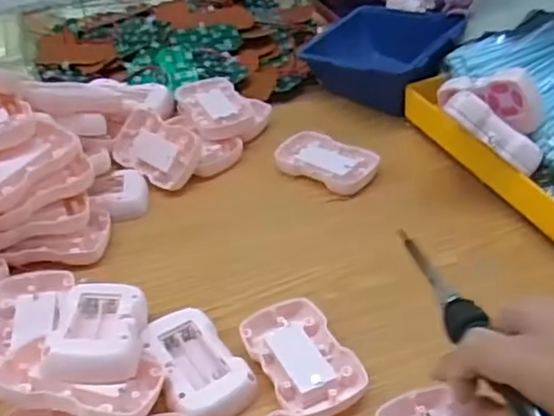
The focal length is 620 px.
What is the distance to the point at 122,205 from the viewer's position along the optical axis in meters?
0.519

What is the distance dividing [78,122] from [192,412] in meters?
0.307

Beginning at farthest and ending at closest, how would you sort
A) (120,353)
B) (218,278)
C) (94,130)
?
1. (94,130)
2. (218,278)
3. (120,353)

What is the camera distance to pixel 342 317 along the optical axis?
0.432 meters

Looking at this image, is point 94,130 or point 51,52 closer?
point 94,130

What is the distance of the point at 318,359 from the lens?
0.377 meters

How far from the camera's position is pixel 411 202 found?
51.4cm

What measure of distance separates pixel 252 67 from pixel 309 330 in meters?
0.371

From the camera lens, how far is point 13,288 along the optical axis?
17.29 inches

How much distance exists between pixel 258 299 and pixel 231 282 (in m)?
0.031

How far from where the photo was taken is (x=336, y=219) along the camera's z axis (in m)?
0.513

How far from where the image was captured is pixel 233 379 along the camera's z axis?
0.367m

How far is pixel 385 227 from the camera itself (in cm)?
49.8

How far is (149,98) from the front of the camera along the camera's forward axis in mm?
624

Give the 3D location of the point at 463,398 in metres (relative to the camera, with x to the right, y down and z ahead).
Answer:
(0.092, 0.093, 0.291)

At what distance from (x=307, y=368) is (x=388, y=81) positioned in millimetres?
326

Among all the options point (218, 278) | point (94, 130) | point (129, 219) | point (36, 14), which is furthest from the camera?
point (36, 14)

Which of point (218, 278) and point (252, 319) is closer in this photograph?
point (252, 319)

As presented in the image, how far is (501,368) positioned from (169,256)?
0.945 feet

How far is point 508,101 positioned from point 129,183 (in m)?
0.319

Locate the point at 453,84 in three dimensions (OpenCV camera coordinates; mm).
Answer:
(149, -103, 521)

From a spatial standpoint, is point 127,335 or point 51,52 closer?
point 127,335

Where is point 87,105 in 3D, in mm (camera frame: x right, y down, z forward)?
(-165, -88, 567)
